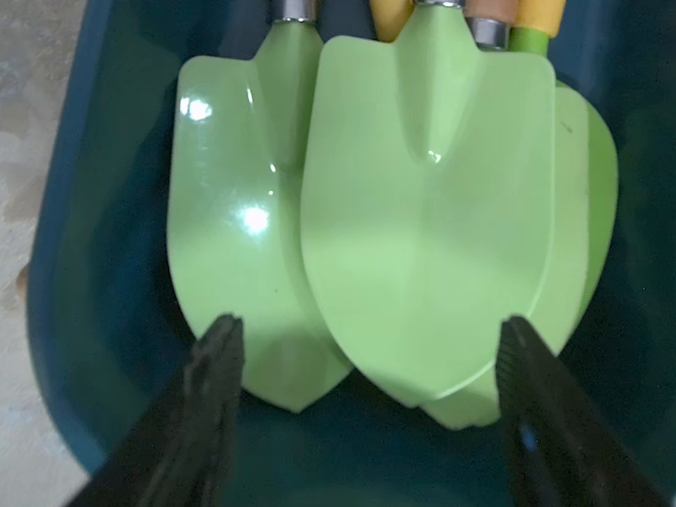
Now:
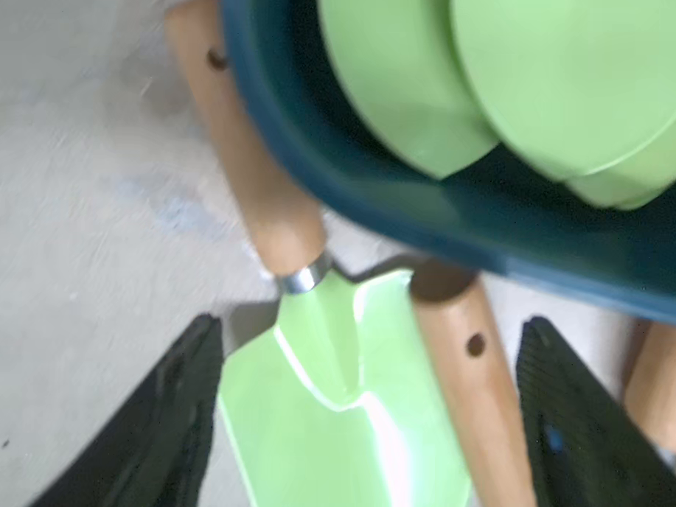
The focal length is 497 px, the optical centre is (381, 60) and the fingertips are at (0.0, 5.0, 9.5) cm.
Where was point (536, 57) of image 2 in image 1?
[384, 277]
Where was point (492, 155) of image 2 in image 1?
[351, 378]
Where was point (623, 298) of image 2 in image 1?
out of view
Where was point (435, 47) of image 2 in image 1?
[292, 269]
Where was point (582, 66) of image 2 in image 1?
[430, 280]
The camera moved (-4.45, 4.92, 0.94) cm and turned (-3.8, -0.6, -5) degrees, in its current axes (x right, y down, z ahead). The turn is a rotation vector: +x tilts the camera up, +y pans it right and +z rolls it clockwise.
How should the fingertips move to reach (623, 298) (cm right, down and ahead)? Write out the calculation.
Match in image 1: out of view, so can't triangulate
Estimated depth ≈ 10.3 cm
Right of the camera ≈ 5.0 cm
Down from the camera ≈ 4.6 cm
From the fingertips = (right, down, depth) − fingertips = (5.0, 4.6, 10.3) − (0.0, 5.0, 9.5) = (5.0, -0.4, 0.8) cm
Would closing now pinch that exact spot? no
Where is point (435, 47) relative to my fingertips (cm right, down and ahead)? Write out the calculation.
Match in image 1: (292, 269)
Lens distortion: small
Without the rotation = (292, 269) rotated by (3.8, 0.6, 5) degrees = (283, 223)
Parallax in y = 223 − 47 = 176 px
Pixels from centre = 223 − 60 = 163 px
Depth = (focal length × move down − pixels from centre × move ahead) / parallax = (497 × 4.92 − 163 × 0.94) / 176 = (2445.24 − 153.22) / 176 = 2292.02 / 176 = 13.0 cm
Right of the camera = (x − centre x) × depth / focal length = (435 − 381) × 13.0 / 497 = 1.4 cm
Down from the camera = (y − centre y) × depth / focal length = (47 − 60) × 13.0 / 497 = -0.3 cm
From the fingertips = (right, down, depth) − fingertips = (1.4, -0.3, 13.0) − (0.0, 5.0, 9.5) = (1.4, -5.3, 3.5) cm
Would closing now pinch that exact spot? no
